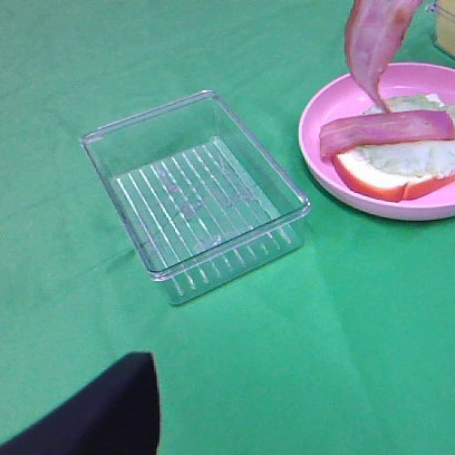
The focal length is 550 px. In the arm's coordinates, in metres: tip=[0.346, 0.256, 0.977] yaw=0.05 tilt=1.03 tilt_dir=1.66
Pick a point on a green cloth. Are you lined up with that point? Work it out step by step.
Green cloth: at (312, 376)
Where the gripper would land if lowered straight down: below the picture
Gap right in the picture: about -0.004 m
Gap up in the picture: about 0.117 m
Picture right, in the arm's axes = (cos(yaw), sin(yaw)) = (cos(0.05), sin(0.05)) = (0.999, 0.050)
Picture up, in the arm's axes = (-sin(yaw), cos(yaw)) = (-0.050, 0.999)
Move = gap right * picture right + gap up * picture up = -0.004 * (0.999, 0.050) + 0.117 * (-0.050, 0.999) = (-0.010, 0.117) m
New position = tip + move = (0.346, 0.256) + (-0.010, 0.117) = (0.336, 0.373) m
Length of the move = sqrt((-0.010)^2 + 0.117^2) = 0.117 m
Lined up (within 0.02 m)? 0.117 >= 0.02, so no
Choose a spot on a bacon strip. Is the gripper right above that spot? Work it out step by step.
Bacon strip: at (416, 125)
Where the gripper would land if lowered straight down: below the picture
Gap right in the picture: about 0.093 m
Gap up in the picture: about 0.353 m
Picture right, in the arm's axes = (cos(yaw), sin(yaw)) = (cos(0.05), sin(0.05)) = (0.999, 0.050)
Picture up, in the arm's axes = (-sin(yaw), cos(yaw)) = (-0.050, 0.999)
Move = gap right * picture right + gap up * picture up = 0.093 * (0.999, 0.050) + 0.353 * (-0.050, 0.999) = (0.075, 0.357) m
New position = tip + move = (0.346, 0.256) + (0.075, 0.357) = (0.421, 0.613) m
Length of the move = sqrt(0.075^2 + 0.357^2) = 0.365 m
Lined up (within 0.02 m)? 0.365 >= 0.02, so no
